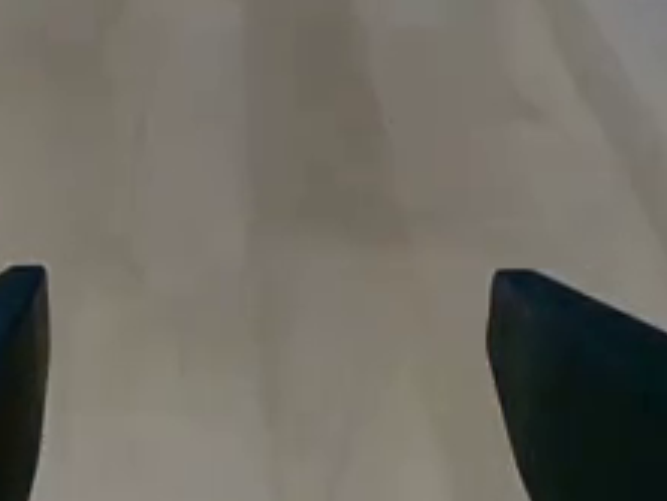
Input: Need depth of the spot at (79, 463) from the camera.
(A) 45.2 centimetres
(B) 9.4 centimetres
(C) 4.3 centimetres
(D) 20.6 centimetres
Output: D
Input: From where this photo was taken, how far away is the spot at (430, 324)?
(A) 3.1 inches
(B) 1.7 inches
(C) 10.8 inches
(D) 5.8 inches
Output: C
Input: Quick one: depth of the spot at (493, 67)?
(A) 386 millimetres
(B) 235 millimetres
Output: A
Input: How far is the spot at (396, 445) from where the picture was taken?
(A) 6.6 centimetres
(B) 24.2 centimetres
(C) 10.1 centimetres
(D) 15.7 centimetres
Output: B
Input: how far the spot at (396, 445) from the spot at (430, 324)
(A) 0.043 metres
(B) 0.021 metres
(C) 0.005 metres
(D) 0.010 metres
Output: A
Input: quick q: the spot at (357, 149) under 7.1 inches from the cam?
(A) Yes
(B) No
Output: B
